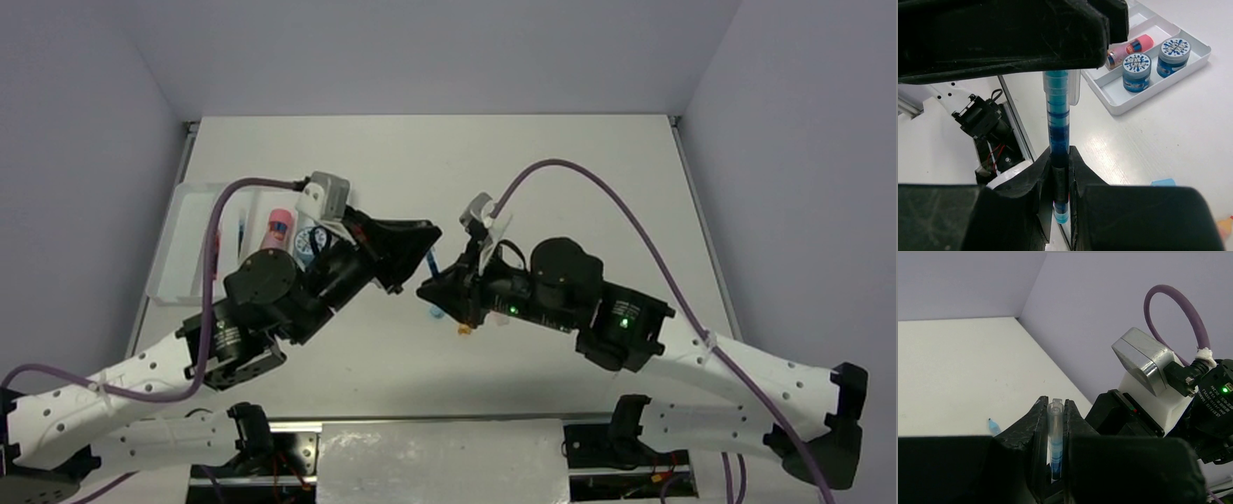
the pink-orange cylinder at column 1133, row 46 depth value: 52.2 centimetres
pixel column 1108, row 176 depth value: 42.7 centimetres
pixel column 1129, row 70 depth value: 45.3 centimetres
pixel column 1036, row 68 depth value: 6.4 centimetres
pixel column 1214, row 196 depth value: 36.2 centimetres
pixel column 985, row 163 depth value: 51.6 centimetres
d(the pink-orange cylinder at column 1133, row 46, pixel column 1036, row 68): 52.2 centimetres
